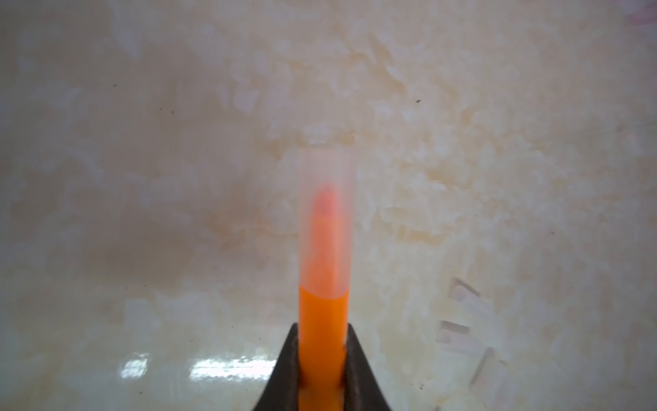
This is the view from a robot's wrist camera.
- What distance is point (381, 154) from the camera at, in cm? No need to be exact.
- Maybe 18 cm.
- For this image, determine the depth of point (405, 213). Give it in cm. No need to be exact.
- That's 19 cm.
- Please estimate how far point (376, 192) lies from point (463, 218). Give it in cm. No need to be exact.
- 9 cm
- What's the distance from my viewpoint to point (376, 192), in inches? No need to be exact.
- I'd estimate 7 in.
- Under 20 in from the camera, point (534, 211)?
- Yes.
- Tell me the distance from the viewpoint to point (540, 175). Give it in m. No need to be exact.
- That's 0.25 m.
